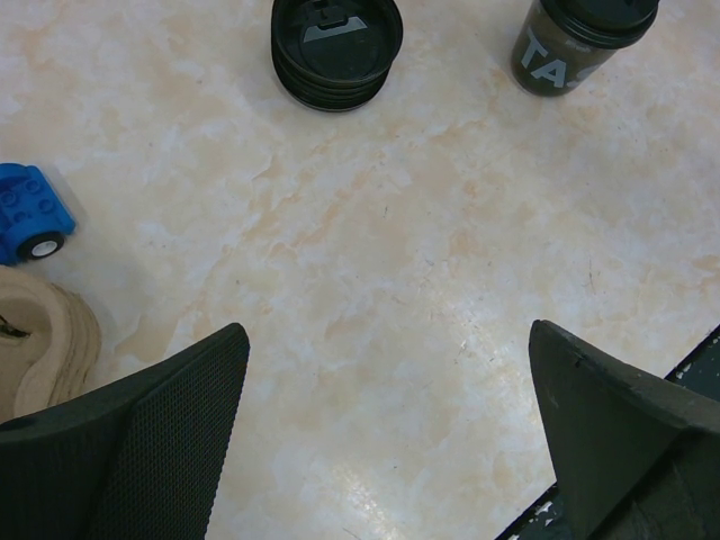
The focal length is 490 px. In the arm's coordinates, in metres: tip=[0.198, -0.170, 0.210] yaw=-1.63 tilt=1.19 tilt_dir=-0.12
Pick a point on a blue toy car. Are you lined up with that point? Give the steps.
Blue toy car: pixel (3, 224)
Where the gripper would land, going straight down: (346, 387)
Offset right in the picture ≈ -0.220 m
Offset up in the picture ≈ 0.093 m
Picture right, in the arm's axes = (cos(yaw), sin(yaw)) = (cos(-1.63), sin(-1.63)) = (-0.059, -0.998)
Picture up, in the arm's axes = (-sin(yaw), cos(yaw)) = (0.998, -0.059)
Move = offset right × picture right + offset up × picture up = -0.220 × (-0.059, -0.998) + 0.093 × (0.998, -0.059) = (0.106, 0.214) m
New position = tip + move = (0.198, -0.170) + (0.106, 0.214) = (0.304, 0.044) m
Length of the move = √(0.106² + 0.214²) = 0.239 m
Lined up (within 0.02 m)? 0.239 ≥ 0.02, so no
